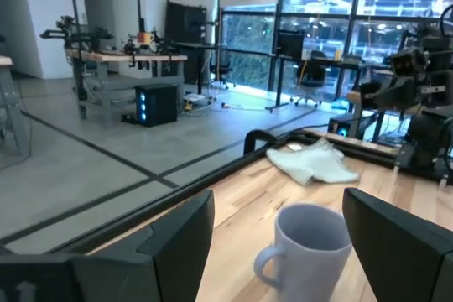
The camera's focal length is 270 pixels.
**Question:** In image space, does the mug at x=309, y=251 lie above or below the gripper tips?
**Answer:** below

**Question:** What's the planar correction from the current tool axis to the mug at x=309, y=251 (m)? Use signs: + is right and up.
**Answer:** (+0.045, -0.128)

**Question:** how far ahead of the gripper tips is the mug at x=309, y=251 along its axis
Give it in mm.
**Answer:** 124

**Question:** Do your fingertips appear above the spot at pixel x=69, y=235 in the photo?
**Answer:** yes

